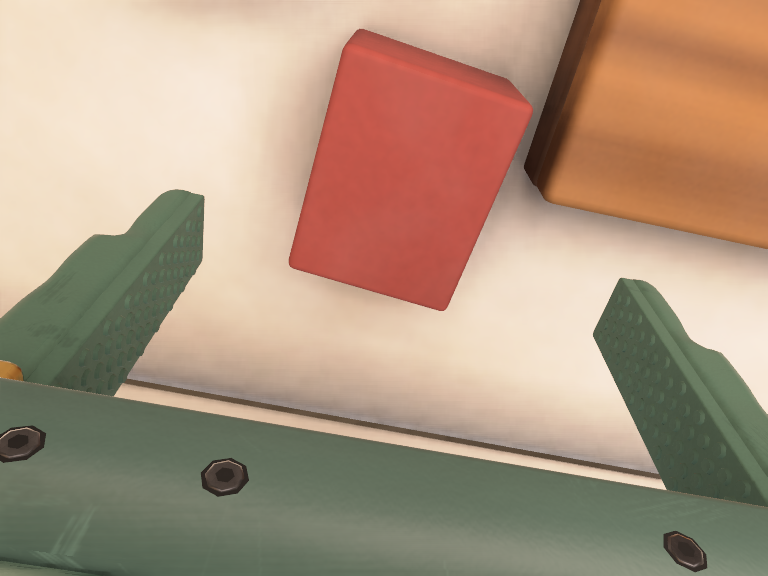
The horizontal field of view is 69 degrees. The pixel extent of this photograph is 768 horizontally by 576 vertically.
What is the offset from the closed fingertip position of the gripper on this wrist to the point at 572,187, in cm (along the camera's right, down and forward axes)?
(6.6, -3.4, 6.6)

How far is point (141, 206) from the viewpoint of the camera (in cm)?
27.7

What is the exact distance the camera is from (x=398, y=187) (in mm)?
210

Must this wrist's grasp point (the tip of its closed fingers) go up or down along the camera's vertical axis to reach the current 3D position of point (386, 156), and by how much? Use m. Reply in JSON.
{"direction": "up", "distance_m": 0.043}

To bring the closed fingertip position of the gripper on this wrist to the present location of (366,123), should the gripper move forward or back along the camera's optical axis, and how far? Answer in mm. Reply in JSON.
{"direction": "forward", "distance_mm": 46}

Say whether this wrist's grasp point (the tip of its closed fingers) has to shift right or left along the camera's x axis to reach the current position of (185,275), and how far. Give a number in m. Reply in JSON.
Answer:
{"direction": "left", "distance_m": 0.056}

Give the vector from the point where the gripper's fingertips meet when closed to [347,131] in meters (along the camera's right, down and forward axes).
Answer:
(-0.020, -0.051, 0.048)

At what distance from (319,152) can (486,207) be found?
66 millimetres

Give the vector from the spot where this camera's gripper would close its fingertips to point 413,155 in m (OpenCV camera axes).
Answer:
(0.004, -0.043, 0.051)

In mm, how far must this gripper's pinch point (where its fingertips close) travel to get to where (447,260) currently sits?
75

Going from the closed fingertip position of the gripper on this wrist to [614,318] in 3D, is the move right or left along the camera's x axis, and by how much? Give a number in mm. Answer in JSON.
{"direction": "right", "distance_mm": 54}

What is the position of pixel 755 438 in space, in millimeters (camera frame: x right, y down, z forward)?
(67, 27, 101)

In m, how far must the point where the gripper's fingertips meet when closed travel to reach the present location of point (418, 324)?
0.16

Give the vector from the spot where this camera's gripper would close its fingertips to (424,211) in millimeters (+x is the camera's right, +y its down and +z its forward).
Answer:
(8, -24, 62)

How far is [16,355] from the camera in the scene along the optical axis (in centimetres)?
8.3

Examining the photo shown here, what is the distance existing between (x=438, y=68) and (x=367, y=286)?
88 mm

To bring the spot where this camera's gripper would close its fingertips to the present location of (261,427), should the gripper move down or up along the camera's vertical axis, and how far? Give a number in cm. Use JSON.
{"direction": "down", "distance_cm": 2.1}

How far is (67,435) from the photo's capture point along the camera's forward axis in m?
0.06

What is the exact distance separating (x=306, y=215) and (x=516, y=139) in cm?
8.3

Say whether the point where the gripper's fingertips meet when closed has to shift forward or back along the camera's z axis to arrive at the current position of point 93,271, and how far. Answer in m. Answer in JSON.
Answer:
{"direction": "back", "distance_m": 0.048}
